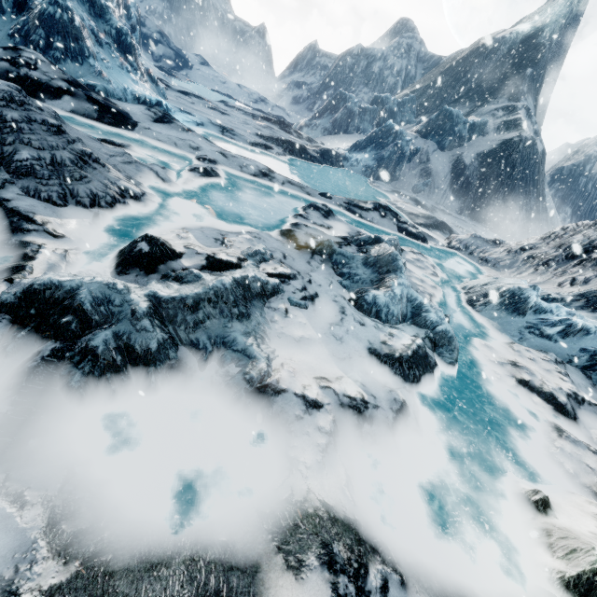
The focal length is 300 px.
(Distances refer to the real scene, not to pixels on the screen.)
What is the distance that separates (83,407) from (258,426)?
6.68ft

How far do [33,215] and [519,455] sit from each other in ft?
32.0

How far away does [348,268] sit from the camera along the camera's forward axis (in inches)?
331

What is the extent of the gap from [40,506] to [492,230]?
4120cm

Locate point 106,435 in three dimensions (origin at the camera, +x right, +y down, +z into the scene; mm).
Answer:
(-2115, 1508, 3293)

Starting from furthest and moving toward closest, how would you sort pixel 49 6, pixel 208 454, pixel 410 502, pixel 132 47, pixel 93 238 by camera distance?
1. pixel 132 47
2. pixel 49 6
3. pixel 93 238
4. pixel 410 502
5. pixel 208 454

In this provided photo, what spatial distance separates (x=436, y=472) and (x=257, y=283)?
173 inches

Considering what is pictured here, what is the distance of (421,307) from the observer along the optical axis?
7.52 m

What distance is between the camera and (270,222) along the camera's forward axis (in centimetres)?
1075

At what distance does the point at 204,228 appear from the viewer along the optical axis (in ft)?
25.0

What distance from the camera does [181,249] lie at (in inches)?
229

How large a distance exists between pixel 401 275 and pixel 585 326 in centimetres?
709

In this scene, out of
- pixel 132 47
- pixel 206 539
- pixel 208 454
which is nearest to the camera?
pixel 206 539

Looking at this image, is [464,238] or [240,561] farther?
[464,238]

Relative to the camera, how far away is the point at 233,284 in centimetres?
527

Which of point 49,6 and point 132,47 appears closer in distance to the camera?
point 49,6

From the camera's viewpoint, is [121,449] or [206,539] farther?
[121,449]

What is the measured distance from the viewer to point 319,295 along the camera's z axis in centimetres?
705

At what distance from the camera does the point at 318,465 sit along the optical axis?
373 cm

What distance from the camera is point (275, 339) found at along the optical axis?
208 inches

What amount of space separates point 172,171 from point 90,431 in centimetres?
947

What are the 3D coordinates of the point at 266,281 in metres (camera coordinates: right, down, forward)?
(-0.66, -0.35, 6.11)

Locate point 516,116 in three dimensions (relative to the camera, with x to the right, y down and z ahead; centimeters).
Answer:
(2885, -2415, 3953)
